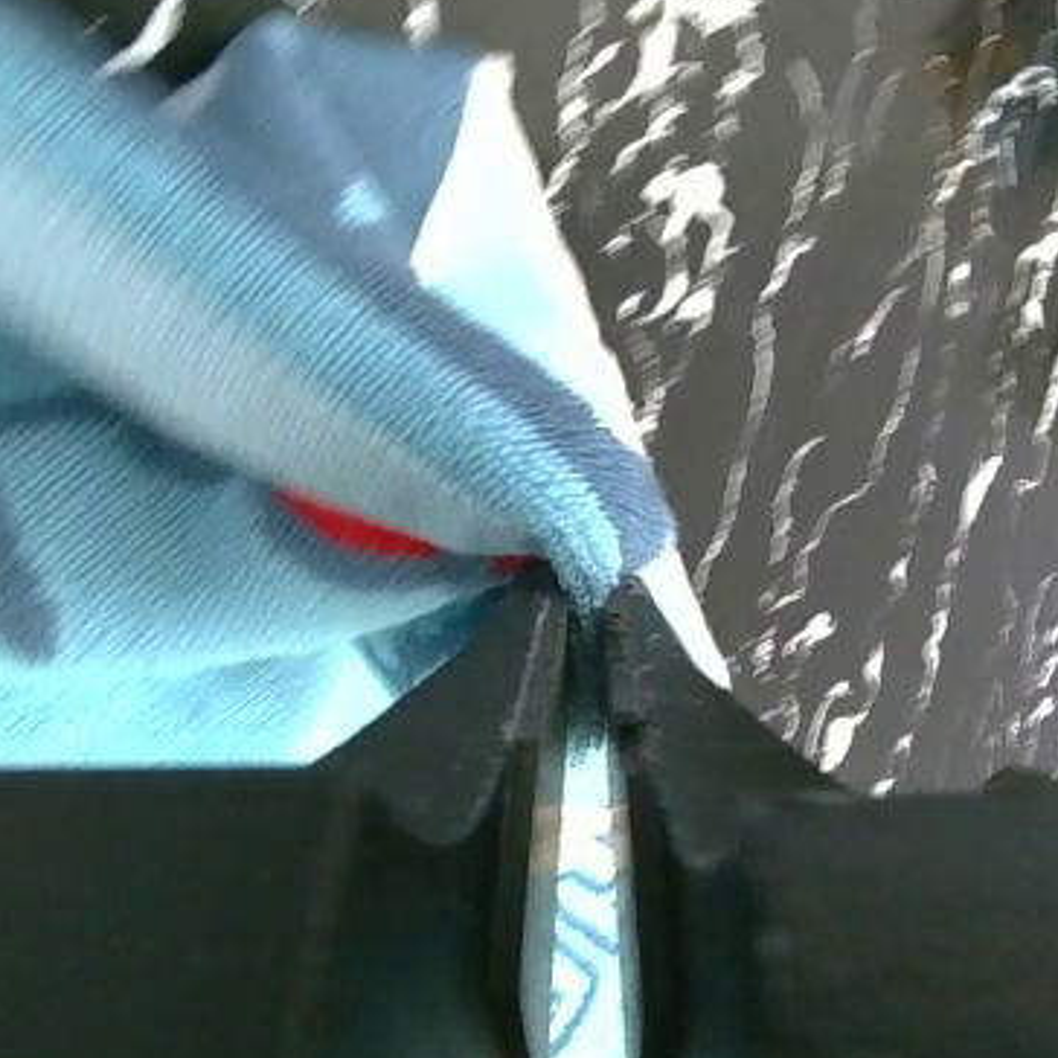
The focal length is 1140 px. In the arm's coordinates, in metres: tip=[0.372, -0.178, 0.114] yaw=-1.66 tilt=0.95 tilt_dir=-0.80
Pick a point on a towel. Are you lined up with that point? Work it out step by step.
Towel: at (167, 321)
Spot straight below the gripper: (427, 543)
Offset right in the image ≈ -0.035 m
Offset up in the image ≈ 0.035 m
Image right, in the arm's axes = (cos(yaw), sin(yaw)) = (cos(-1.66), sin(-1.66)) = (-0.089, -0.996)
Image up, in the arm's axes = (-sin(yaw), cos(yaw)) = (0.996, -0.089)
Move = offset right · image right + offset up · image up = -0.035 · (-0.089, -0.996) + 0.035 · (0.996, -0.089) = (0.038, 0.032) m
Target = tip + move = (0.372, -0.178) + (0.038, 0.032) = (0.410, -0.146) m
Length of the move = √(0.038² + 0.032²) = 0.050 m
Lined up (within 0.02 m)? 0.050 ≥ 0.02, so no
